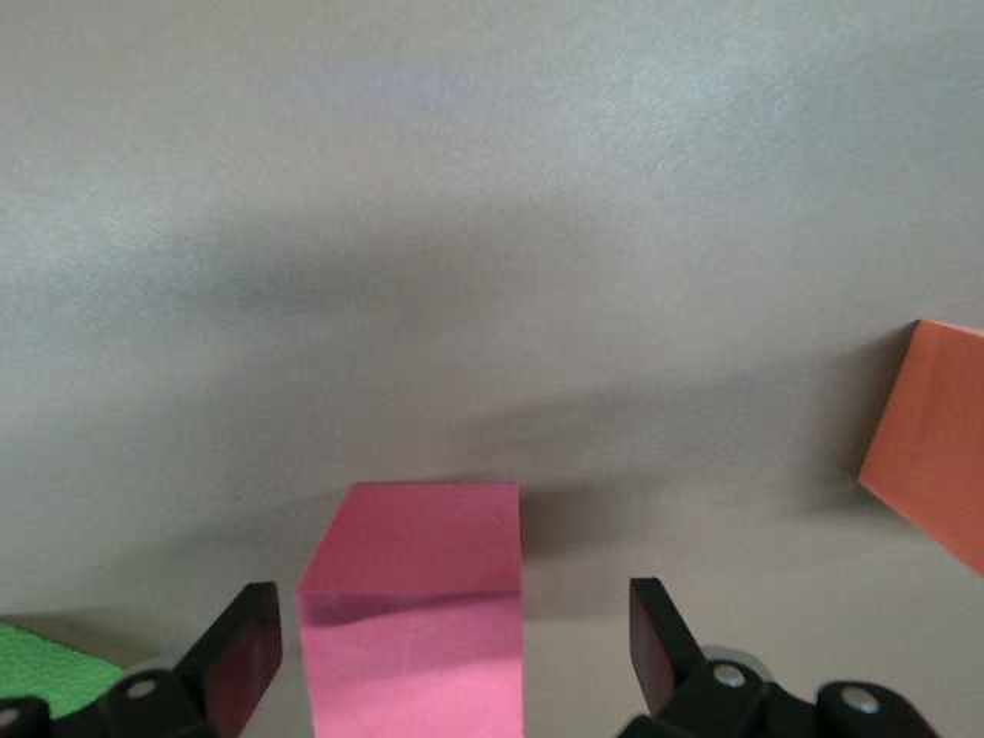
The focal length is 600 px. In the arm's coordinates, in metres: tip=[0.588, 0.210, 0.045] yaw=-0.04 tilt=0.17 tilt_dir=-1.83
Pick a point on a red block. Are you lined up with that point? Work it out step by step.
Red block: pixel (415, 608)
Spot straight below the gripper: (456, 587)
Gap right in the picture: about -0.008 m
Gap up in the picture: about 0.007 m (measured in the arm's xy plane; from this camera angle, the point appears below the landing spot)
Picture right, in the arm's axes = (cos(yaw), sin(yaw)) = (cos(-0.04), sin(-0.04)) = (0.999, -0.040)
Picture up, in the arm's axes = (-sin(yaw), cos(yaw)) = (0.040, 0.999)
Move = gap right * picture right + gap up * picture up = -0.008 * (0.999, -0.040) + 0.007 * (0.040, 0.999) = (-0.008, 0.007) m
Goal = tip + move = (0.588, 0.210) + (-0.008, 0.007) = (0.580, 0.217) m
Distance to move = sqrt((-0.008)^2 + 0.007^2) = 0.011 m
Lined up (within 0.02 m)? 0.011 < 0.02, so yes
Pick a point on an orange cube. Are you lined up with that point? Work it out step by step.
Orange cube: pixel (930, 462)
Spot straight below the gripper: (456, 587)
Gap right in the picture: about 0.138 m
Gap up in the picture: about 0.028 m
Picture right, in the arm's axes = (cos(yaw), sin(yaw)) = (cos(-0.04), sin(-0.04)) = (0.999, -0.040)
Picture up, in the arm's axes = (-sin(yaw), cos(yaw)) = (0.040, 0.999)
Move = gap right * picture right + gap up * picture up = 0.138 * (0.999, -0.040) + 0.028 * (0.040, 0.999) = (0.139, 0.022) m
Goal = tip + move = (0.588, 0.210) + (0.139, 0.022) = (0.727, 0.232) m
Distance to move = sqrt(0.139^2 + 0.022^2) = 0.141 m
Lined up (within 0.02 m)? 0.141 >= 0.02, so no
